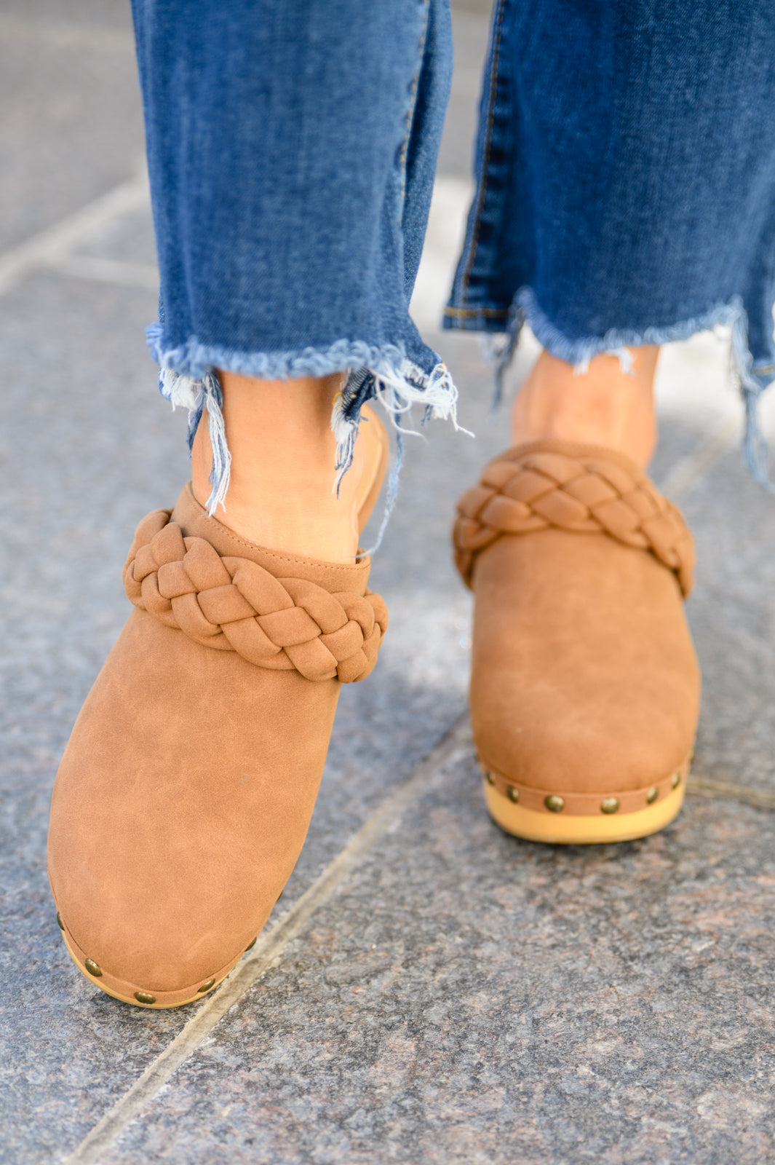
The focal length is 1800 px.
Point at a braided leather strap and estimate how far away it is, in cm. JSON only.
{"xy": [252, 606], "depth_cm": 72.9}
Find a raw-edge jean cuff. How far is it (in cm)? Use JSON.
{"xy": [308, 361], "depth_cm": 66.8}
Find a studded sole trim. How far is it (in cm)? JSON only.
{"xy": [582, 823], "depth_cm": 81.6}
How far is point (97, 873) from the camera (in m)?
0.718
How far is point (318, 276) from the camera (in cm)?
66.3
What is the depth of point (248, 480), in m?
0.732
